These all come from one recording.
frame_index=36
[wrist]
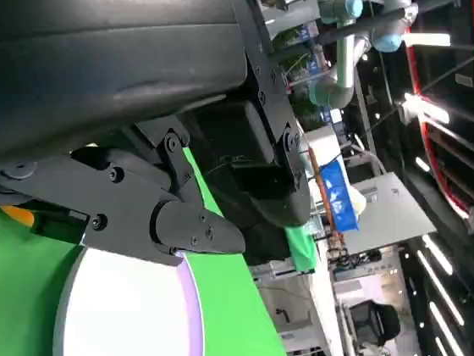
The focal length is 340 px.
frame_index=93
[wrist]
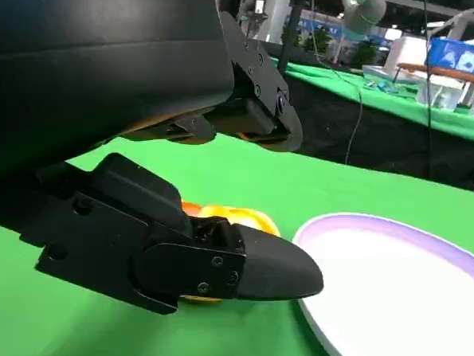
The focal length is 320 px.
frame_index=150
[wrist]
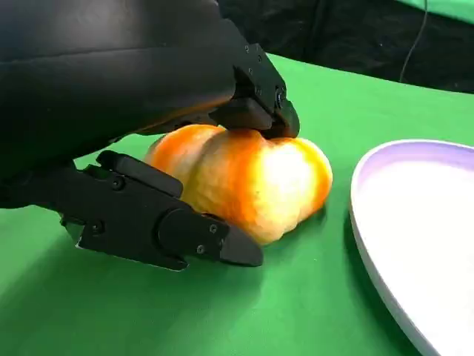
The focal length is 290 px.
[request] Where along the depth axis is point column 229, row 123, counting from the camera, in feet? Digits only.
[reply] 0.4
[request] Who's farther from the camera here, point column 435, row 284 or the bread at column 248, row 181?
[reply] point column 435, row 284
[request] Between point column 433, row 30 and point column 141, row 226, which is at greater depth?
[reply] point column 433, row 30
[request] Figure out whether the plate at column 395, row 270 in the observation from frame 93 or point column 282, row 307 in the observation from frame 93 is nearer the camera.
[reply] point column 282, row 307 in the observation from frame 93
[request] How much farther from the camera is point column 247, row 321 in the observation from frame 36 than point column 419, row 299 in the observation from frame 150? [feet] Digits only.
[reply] 1.5
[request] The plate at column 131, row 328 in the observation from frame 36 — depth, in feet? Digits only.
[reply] 1.0
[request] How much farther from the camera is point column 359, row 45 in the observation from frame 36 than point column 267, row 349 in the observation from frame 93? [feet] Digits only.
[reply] 4.6
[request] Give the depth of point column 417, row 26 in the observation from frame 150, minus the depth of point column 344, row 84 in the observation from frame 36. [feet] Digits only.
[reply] -2.8
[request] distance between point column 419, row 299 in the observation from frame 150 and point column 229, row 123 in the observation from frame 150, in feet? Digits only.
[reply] 0.4
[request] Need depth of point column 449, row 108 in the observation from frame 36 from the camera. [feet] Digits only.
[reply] 16.5
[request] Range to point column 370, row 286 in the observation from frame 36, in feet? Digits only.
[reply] 18.8
